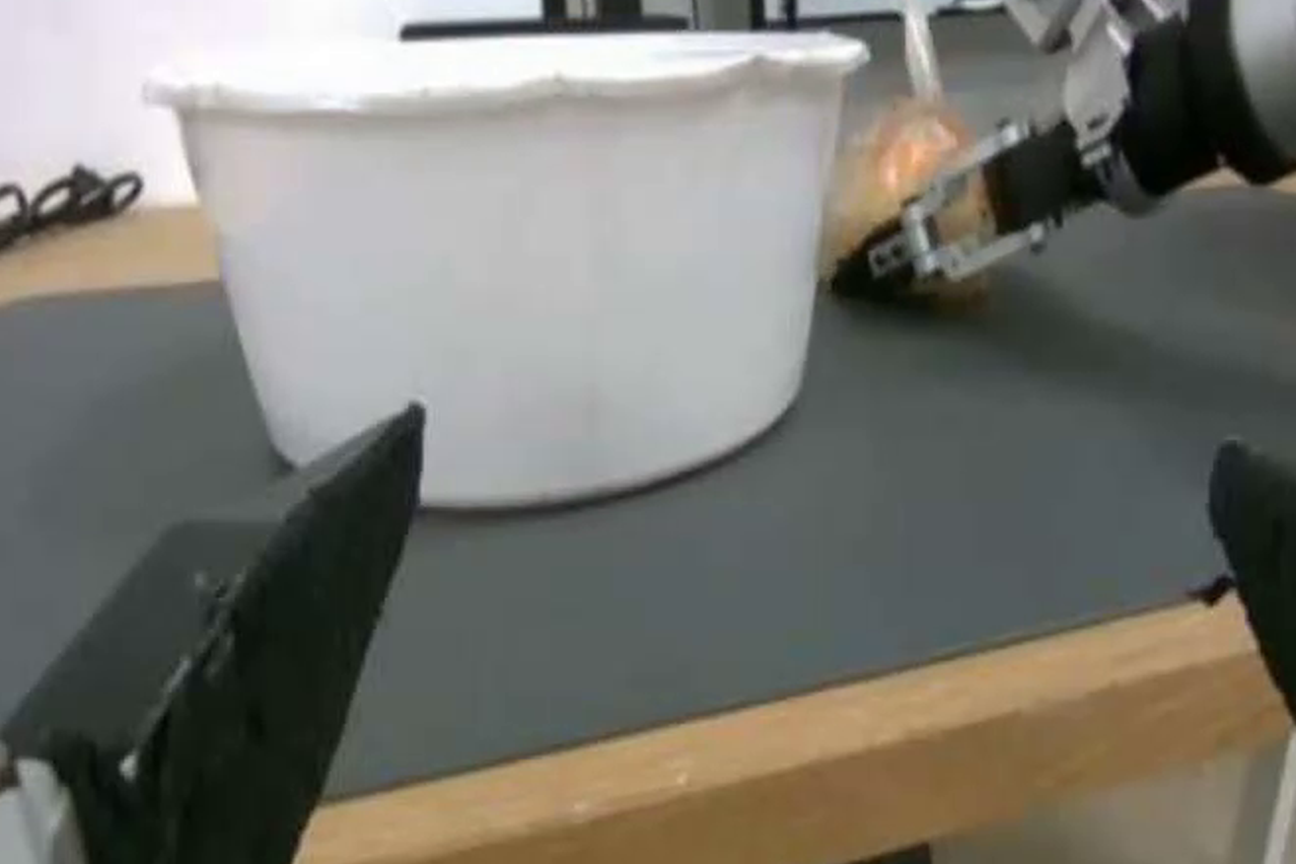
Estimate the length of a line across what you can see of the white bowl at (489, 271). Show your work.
Real size: about 18.0 cm
Endpoints: (226, 283), (815, 258)
Apparent size = sqrt((815 - 226)^2 + (283 - 258)^2) = 590 px
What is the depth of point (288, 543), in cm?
9.5
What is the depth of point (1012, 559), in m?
0.269
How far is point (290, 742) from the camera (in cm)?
9.5
